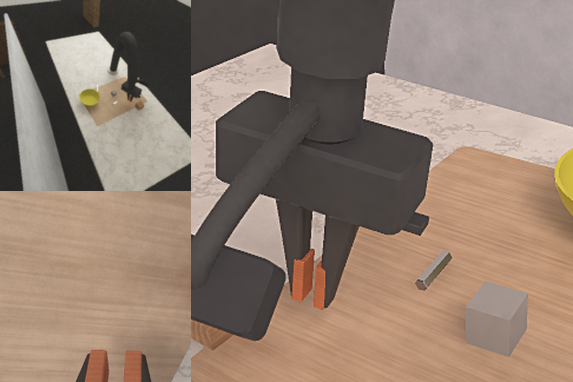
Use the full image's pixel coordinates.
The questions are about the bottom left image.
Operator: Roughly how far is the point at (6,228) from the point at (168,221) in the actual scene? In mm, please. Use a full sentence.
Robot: The distance separating the point at (6,228) and the point at (168,221) is roughly 61 mm.
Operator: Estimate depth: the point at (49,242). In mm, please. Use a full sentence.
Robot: The point at (49,242) sits 111 mm from the camera.
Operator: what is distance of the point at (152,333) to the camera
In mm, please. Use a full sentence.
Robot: Judging by eye, the point at (152,333) is 140 mm from the camera.
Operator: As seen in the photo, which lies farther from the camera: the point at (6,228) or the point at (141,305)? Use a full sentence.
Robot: Looking at the point at (6,228) and the point at (141,305), the one further back is the point at (141,305).
